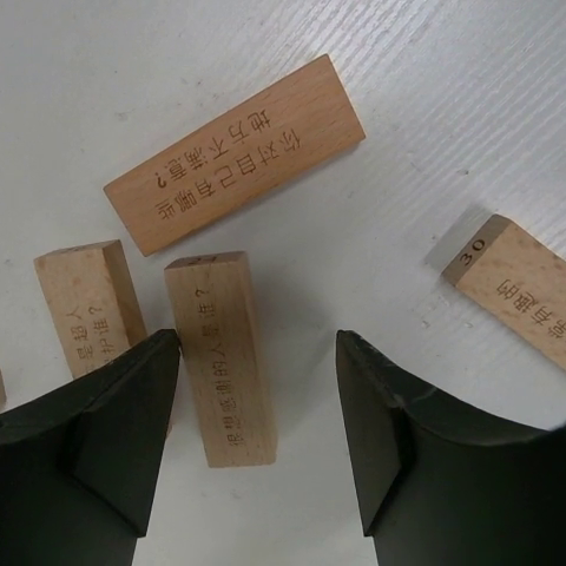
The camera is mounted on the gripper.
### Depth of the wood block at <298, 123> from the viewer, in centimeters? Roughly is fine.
12 cm

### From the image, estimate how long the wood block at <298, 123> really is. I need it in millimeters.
73 mm

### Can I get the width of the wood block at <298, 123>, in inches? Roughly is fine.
1 in

